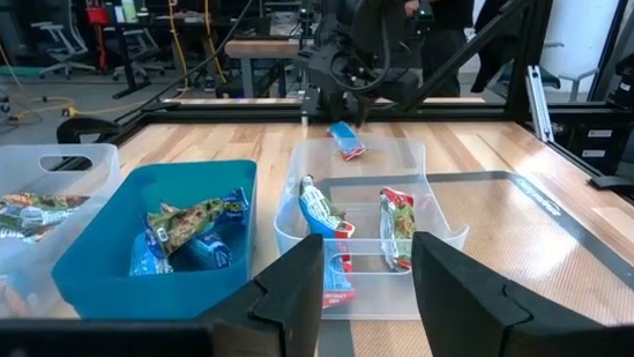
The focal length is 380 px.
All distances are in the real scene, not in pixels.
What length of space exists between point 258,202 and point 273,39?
129.0 cm

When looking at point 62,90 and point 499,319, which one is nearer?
point 499,319

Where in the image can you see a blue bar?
[349, 140]

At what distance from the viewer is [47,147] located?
427 millimetres

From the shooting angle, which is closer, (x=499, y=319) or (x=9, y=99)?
(x=499, y=319)

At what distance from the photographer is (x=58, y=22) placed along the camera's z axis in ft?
13.110

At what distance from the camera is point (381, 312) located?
0.289 metres

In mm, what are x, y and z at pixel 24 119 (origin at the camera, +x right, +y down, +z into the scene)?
(-2530, -510, 3360)

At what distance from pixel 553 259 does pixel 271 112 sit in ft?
1.874

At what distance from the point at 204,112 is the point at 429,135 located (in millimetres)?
448

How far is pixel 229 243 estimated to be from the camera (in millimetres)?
377

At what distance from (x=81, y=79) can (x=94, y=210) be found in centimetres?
493.6

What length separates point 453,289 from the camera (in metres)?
0.074

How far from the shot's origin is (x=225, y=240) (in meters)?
0.377

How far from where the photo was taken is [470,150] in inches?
23.67

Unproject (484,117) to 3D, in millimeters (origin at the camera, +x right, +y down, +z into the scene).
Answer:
(336, -123, 734)

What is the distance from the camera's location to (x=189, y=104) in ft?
2.699

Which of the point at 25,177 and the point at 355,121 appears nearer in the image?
the point at 25,177
